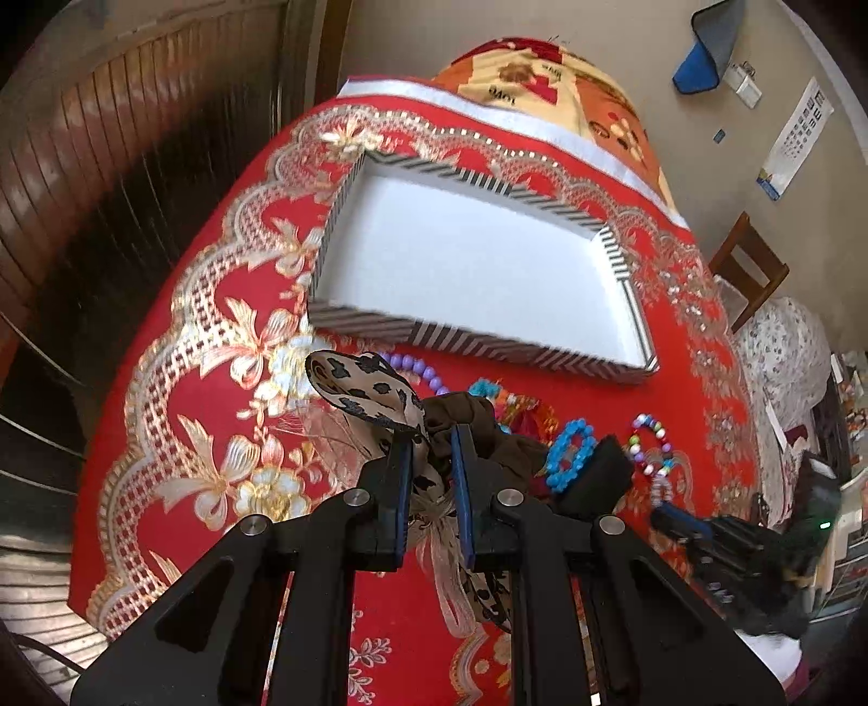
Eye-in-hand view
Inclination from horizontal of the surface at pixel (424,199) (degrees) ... 2
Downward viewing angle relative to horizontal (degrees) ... 58
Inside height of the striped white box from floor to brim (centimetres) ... 3.7
